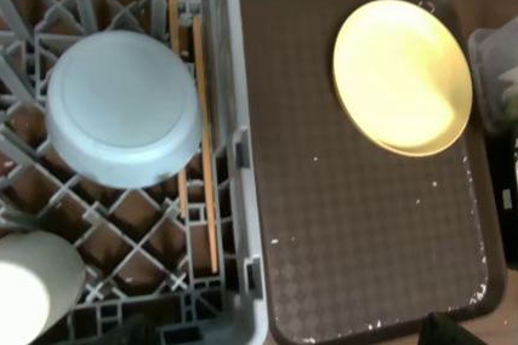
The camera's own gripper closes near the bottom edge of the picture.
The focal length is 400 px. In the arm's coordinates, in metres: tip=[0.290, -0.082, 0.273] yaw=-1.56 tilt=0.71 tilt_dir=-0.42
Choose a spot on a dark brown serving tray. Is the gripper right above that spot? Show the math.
Dark brown serving tray: at (381, 241)
Where the gripper would land: (177, 285)
Error right in the image ≈ 0.212 m
Error up in the image ≈ 0.045 m
Image right, in the arm's axes = (cos(yaw), sin(yaw)) = (cos(-1.56), sin(-1.56)) = (0.011, -1.000)
Image up, in the arm's axes = (-sin(yaw), cos(yaw)) = (1.000, 0.011)
Move = error right · image right + error up · image up = 0.212 · (0.011, -1.000) + 0.045 · (1.000, 0.011) = (0.047, -0.212) m
New position = tip + move = (0.290, -0.082) + (0.047, -0.212) = (0.337, -0.294) m
Length of the move = √(0.047² + (-0.212)²) = 0.217 m
Lined up (within 0.02 m)? 0.217 ≥ 0.02, so no
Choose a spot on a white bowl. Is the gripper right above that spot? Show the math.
White bowl: at (123, 114)
Where the gripper would land: (177, 285)
Error right in the image ≈ -0.051 m
Error up in the image ≈ 0.118 m
Image right, in the arm's axes = (cos(yaw), sin(yaw)) = (cos(-1.56), sin(-1.56)) = (0.011, -1.000)
Image up, in the arm's axes = (-sin(yaw), cos(yaw)) = (1.000, 0.011)
Move = error right · image right + error up · image up = -0.051 · (0.011, -1.000) + 0.118 · (1.000, 0.011) = (0.117, 0.052) m
New position = tip + move = (0.290, -0.082) + (0.117, 0.052) = (0.407, -0.030) m
Length of the move = √(0.117² + 0.052²) = 0.128 m
Lined up (within 0.02 m)? 0.128 ≥ 0.02, so no
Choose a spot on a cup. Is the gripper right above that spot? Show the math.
Cup: at (15, 289)
Where the gripper would land: (177, 285)
Error right in the image ≈ -0.100 m
Error up in the image ≈ 0.001 m
Image right, in the arm's axes = (cos(yaw), sin(yaw)) = (cos(-1.56), sin(-1.56)) = (0.011, -1.000)
Image up, in the arm's axes = (-sin(yaw), cos(yaw)) = (1.000, 0.011)
Move = error right · image right + error up · image up = -0.100 · (0.011, -1.000) + 0.001 · (1.000, 0.011) = (0.000, 0.100) m
New position = tip + move = (0.290, -0.082) + (0.000, 0.100) = (0.290, 0.018) m
Length of the move = √(0.000² + 0.100²) = 0.100 m
Lined up (within 0.02 m)? 0.100 ≥ 0.02, so no
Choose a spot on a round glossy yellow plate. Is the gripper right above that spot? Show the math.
Round glossy yellow plate: at (403, 78)
Where the gripper would land: (177, 285)
Error right in the image ≈ 0.245 m
Error up in the image ≈ 0.236 m
Image right, in the arm's axes = (cos(yaw), sin(yaw)) = (cos(-1.56), sin(-1.56)) = (0.011, -1.000)
Image up, in the arm's axes = (-sin(yaw), cos(yaw)) = (1.000, 0.011)
Move = error right · image right + error up · image up = 0.245 · (0.011, -1.000) + 0.236 · (1.000, 0.011) = (0.239, -0.242) m
New position = tip + move = (0.290, -0.082) + (0.239, -0.242) = (0.529, -0.324) m
Length of the move = √(0.239² + (-0.242)²) = 0.340 m
Lined up (within 0.02 m)? 0.340 ≥ 0.02, so no
